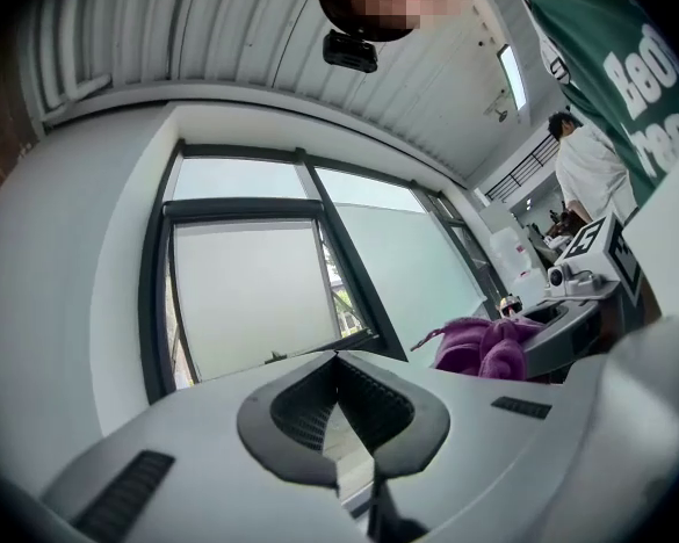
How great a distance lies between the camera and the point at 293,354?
0.802 m

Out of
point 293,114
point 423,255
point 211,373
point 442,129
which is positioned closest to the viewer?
point 211,373

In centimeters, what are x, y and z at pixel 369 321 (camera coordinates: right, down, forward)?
(14.0, 23.5, 79.4)

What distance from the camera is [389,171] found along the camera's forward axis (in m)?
1.894

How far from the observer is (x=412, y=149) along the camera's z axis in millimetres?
1796

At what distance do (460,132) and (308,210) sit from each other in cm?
276.3

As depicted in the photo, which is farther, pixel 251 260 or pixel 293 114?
pixel 293 114

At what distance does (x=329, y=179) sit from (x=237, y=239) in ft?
3.055

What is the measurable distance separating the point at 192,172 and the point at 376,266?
4.408ft

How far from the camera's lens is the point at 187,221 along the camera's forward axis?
2.035 ft

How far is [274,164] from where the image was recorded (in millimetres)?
1148

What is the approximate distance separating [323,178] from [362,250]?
70.9cm

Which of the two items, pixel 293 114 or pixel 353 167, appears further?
pixel 353 167

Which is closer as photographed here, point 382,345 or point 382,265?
point 382,345

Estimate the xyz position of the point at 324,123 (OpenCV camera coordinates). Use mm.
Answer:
(-112, -1179, 1139)

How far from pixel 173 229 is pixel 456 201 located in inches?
136.21

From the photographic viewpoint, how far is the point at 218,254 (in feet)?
2.444

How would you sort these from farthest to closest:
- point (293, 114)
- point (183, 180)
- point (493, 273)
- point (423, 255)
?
point (493, 273), point (423, 255), point (293, 114), point (183, 180)

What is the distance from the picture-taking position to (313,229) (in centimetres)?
103.0

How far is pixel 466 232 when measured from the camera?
2.445 meters

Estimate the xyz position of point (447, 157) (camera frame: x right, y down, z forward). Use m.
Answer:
(1.792, -1.866, 2.320)

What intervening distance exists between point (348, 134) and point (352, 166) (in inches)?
13.95

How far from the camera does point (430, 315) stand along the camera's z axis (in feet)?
3.873
